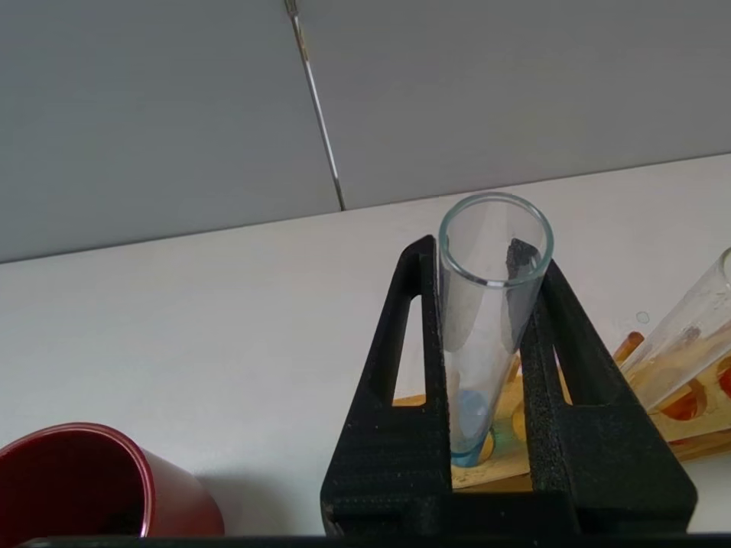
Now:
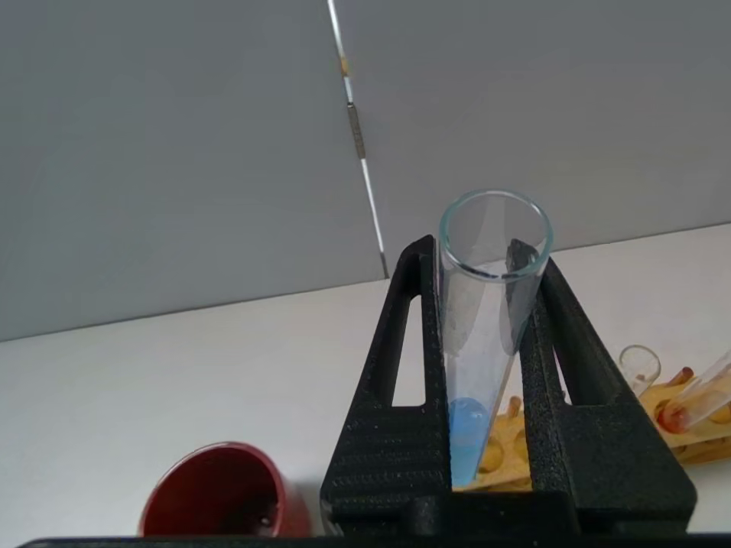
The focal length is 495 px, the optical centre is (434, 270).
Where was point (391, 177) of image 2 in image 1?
[342, 54]
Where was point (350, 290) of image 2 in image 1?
[299, 224]
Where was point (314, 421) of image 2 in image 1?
[244, 389]
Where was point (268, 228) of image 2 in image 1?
[177, 130]
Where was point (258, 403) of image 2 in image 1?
[172, 366]
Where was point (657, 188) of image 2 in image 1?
[692, 91]
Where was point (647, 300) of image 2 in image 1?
[674, 238]
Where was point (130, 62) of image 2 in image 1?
out of view
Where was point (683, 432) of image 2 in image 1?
out of view
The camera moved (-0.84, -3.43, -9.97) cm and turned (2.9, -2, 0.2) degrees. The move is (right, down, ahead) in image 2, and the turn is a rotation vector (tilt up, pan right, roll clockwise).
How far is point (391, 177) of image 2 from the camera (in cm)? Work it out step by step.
Match in image 1: (342, 54)
Lens distortion: small
Without the rotation = (342, 54) rotated by (-2.9, 2, -0.2) degrees = (361, 85)
Shift in y = 85 - 177 = -92 px
Pixels from centre = 85 - 270 = -185 px
Depth = (focal length · move down - pixels from centre · move ahead) / shift = (495 · (-3.43) - (-185) · (-9.97)) / (-92) = (-1697.85 - 1844.45) / (-92) = -3542.3 / (-92) = 38.5 cm
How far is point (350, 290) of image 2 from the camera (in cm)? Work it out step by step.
Match in image 1: (299, 224)
Lens distortion: small
Without the rotation = (299, 224) rotated by (-2.9, 2, -0.2) degrees = (318, 250)
Shift in y = 250 - 290 = -40 px
Pixels from centre = 250 - 270 = -20 px
Depth = (focal length · move down - pixels from centre · move ahead) / shift = (495 · (-3.43) - (-20) · (-9.97)) / (-40) = (-1697.85 - 199.4) / (-40) = -1897.25 / (-40) = 47.4 cm
